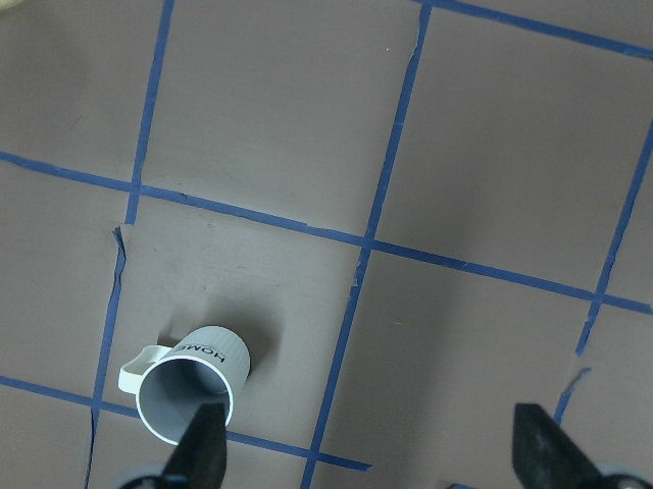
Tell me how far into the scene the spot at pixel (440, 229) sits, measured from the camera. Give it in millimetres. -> 480 millimetres.
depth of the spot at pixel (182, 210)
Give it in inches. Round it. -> 19 inches.
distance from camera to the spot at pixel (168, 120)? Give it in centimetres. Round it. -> 47 centimetres.
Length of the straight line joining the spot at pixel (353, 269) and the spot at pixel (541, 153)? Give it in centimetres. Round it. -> 22 centimetres.
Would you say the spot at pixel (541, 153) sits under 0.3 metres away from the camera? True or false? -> False.
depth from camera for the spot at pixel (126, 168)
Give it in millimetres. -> 481 millimetres.
